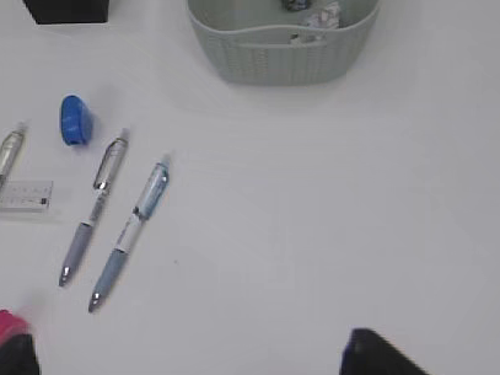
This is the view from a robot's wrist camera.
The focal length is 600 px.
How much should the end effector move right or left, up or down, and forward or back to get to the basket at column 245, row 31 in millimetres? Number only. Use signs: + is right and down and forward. [50, -17, 363]
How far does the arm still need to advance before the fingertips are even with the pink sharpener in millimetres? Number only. 297
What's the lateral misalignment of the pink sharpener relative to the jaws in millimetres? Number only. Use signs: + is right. -138
